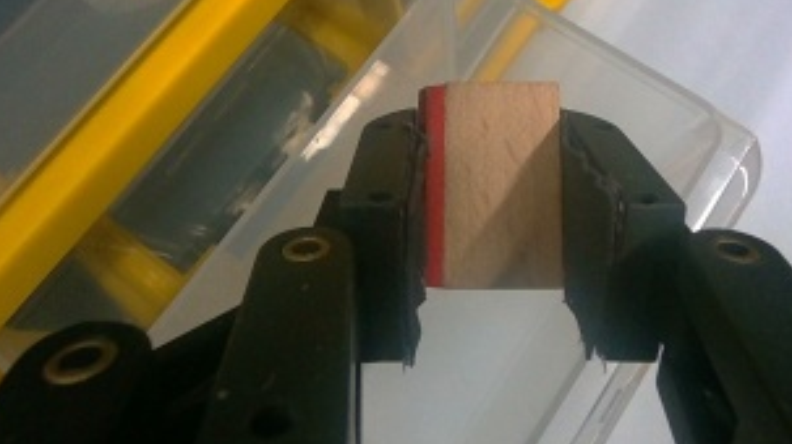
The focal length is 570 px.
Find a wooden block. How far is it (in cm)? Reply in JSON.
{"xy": [490, 121], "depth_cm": 8.8}
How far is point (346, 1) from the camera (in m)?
0.192
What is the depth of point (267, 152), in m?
0.214
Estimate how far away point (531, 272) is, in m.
0.086
